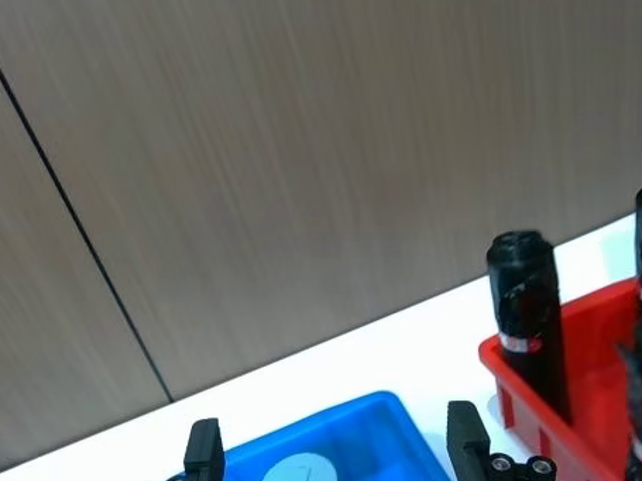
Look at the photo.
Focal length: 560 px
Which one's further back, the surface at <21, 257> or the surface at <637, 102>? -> The surface at <637, 102>.
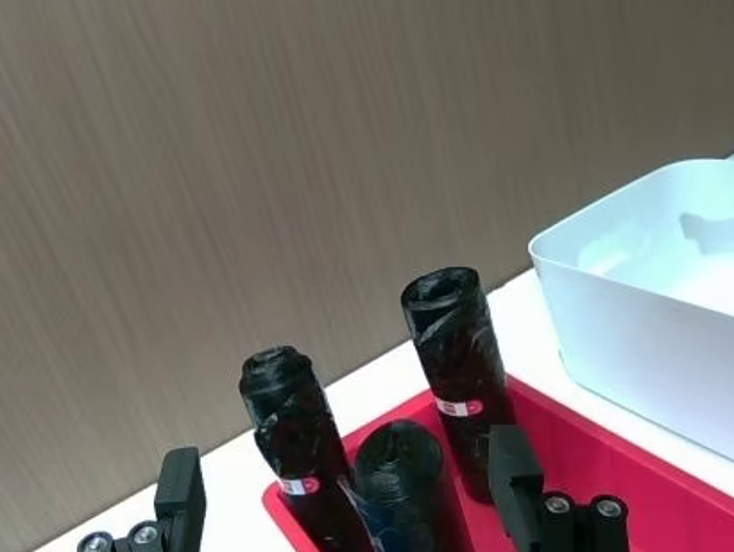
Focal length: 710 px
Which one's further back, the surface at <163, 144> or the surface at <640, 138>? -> The surface at <640, 138>.
